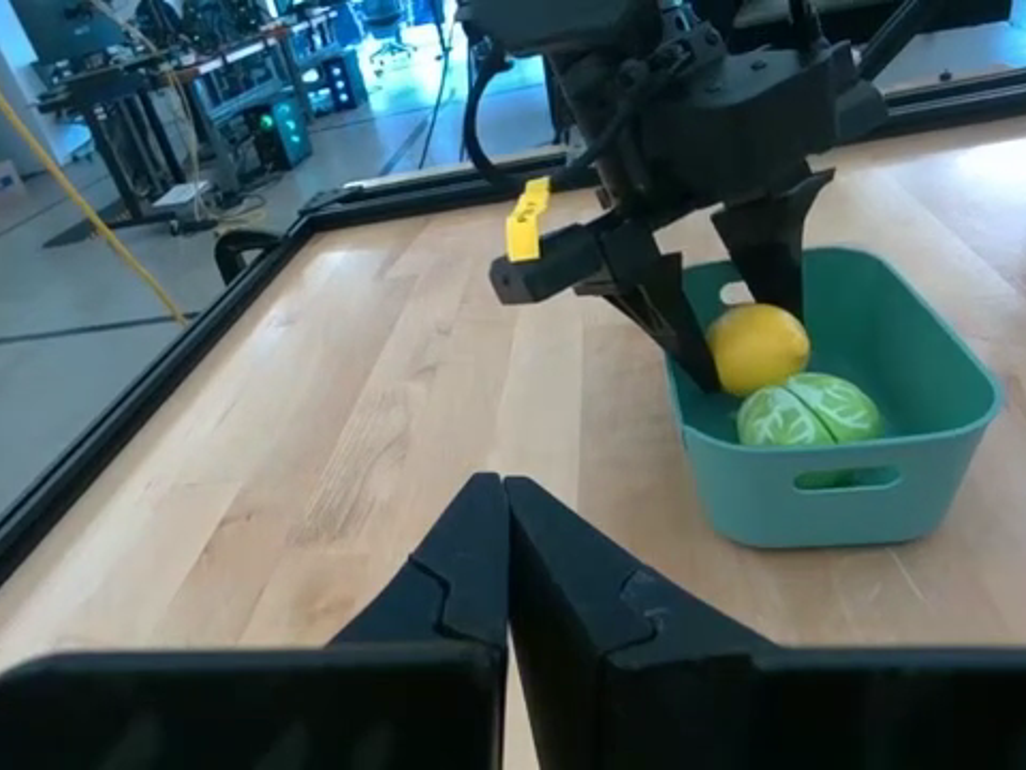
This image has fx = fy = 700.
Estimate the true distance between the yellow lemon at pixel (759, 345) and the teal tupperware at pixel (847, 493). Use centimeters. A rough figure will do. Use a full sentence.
The straight-line distance between the yellow lemon at pixel (759, 345) and the teal tupperware at pixel (847, 493) is 8 cm.

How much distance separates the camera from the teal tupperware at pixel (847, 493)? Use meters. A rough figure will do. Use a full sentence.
From the viewpoint of this photo, the teal tupperware at pixel (847, 493) is 0.24 m away.

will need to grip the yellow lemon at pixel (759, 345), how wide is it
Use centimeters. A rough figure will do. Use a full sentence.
In reality, the yellow lemon at pixel (759, 345) is 4 cm wide.

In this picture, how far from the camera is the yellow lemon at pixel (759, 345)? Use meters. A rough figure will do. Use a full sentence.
The yellow lemon at pixel (759, 345) is at a depth of 0.30 m.

